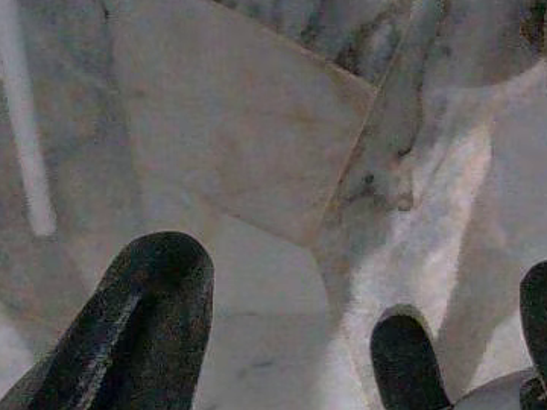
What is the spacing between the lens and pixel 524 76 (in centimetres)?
72.4

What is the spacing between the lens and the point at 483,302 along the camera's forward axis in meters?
0.679

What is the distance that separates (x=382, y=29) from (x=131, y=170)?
12.66 inches

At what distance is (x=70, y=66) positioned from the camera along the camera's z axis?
665 mm

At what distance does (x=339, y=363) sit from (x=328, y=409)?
0.161 feet

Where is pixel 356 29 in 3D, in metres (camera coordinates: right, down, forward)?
(0.095, -0.198, 0.705)

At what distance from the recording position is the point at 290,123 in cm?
68.0

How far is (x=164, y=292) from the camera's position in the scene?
81 millimetres

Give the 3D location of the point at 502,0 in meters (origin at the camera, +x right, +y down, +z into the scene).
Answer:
(0.276, -0.246, 0.735)

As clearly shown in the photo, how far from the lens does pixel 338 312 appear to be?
656 millimetres

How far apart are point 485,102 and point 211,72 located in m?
0.316

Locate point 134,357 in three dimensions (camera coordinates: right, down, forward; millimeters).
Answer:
(-15, 17, 69)

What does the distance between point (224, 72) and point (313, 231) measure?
19.7 cm

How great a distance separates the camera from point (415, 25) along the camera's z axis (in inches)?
28.15

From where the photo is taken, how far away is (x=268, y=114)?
67.9 centimetres

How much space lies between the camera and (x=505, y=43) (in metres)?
0.727

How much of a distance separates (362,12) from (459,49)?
0.401ft

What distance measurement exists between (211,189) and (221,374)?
0.193 m
